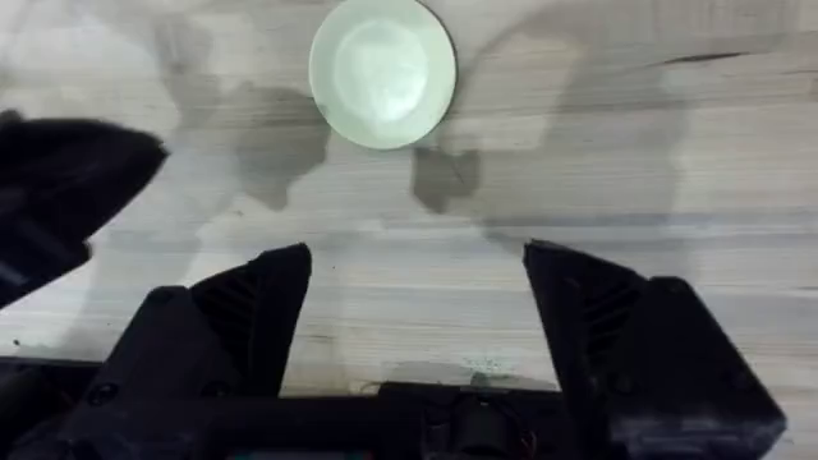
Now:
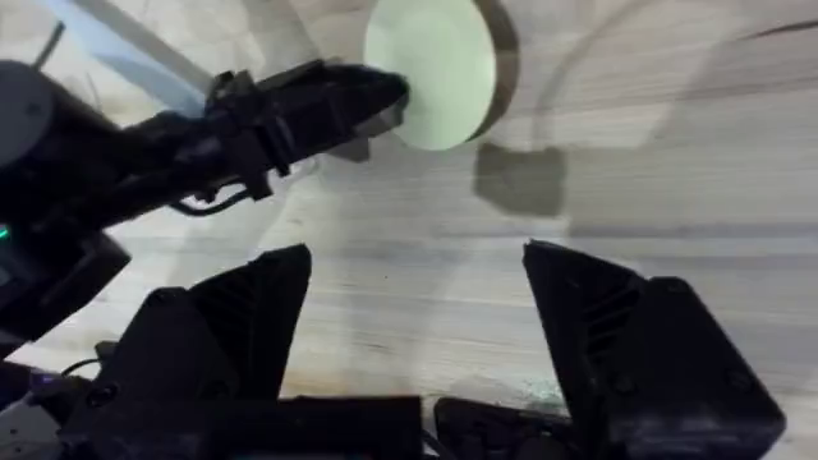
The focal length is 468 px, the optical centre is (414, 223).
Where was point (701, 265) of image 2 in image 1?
[614, 248]
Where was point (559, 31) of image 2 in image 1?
[506, 45]
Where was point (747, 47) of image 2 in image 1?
[653, 72]
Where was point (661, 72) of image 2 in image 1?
[588, 87]
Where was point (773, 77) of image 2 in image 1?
[671, 97]
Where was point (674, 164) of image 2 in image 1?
[596, 164]
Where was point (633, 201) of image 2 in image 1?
[563, 195]
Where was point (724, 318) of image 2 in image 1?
hidden
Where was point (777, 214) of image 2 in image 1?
[671, 205]
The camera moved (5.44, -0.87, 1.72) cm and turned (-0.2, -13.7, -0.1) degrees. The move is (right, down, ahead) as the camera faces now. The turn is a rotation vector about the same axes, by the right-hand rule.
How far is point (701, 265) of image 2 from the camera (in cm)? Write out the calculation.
In image 1: (614, 248)
Lens distortion: small
With the camera's turn undone = (614, 248) rotated by (0.2, 13.7, 0.1) degrees = (764, 250)
Shift in x = 764 − 701 = 63 px
Pixels from centre = 764 − 414 = 350 px
Depth = (focal length × move right − pixels from centre × move ahead) / shift = (468 × 5.44 − 350 × 1.72) / 63 = (2545.92 − 602) / 63 = 1943.92 / 63 = 30.9 cm
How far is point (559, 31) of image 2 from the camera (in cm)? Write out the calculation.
In image 1: (506, 45)
Lens distortion: small
With the camera's turn undone = (506, 45) rotated by (0.2, 13.7, 0.1) degrees = (631, 29)
Shift in x = 631 − 559 = 72 px
Pixels from centre = 631 − 414 = 217 px
Depth = (focal length × move right − pixels from centre × move ahead) / shift = (468 × 5.44 − 217 × 1.72) / 72 = (2545.92 − 373.24) / 72 = 2172.68 / 72 = 30.2 cm
